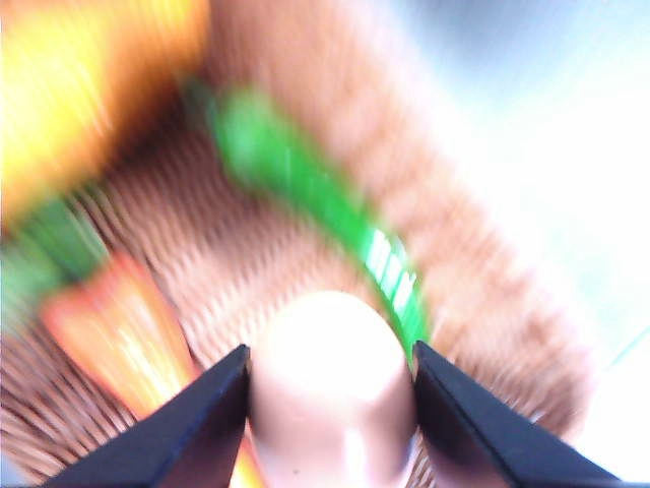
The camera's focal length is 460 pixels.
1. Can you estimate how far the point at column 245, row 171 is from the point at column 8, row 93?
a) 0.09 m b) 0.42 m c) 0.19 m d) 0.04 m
a) 0.09 m
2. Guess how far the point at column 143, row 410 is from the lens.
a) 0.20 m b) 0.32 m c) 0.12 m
a) 0.20 m
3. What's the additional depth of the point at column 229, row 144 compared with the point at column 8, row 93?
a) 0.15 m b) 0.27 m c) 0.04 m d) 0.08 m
c) 0.04 m
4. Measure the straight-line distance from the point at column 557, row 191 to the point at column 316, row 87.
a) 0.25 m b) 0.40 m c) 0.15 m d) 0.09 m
c) 0.15 m
